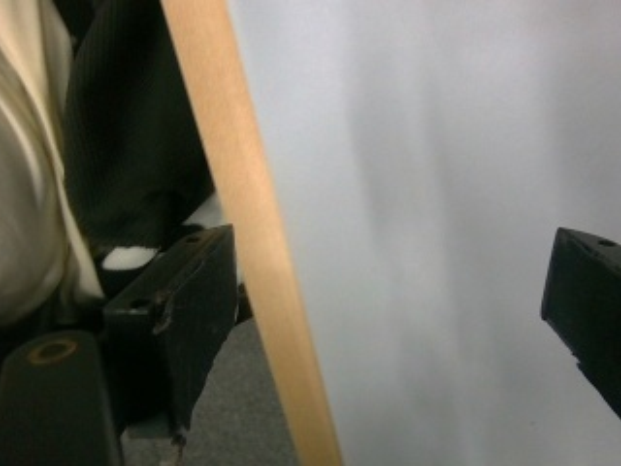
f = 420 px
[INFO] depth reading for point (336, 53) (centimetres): 15.8
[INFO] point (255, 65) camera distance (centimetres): 16.8
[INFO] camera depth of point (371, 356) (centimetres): 18.3
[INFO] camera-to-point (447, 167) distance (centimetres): 15.5
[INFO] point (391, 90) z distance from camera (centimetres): 15.5
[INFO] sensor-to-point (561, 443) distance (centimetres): 16.7
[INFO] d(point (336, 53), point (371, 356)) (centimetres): 12.5
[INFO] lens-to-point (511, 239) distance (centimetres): 15.4
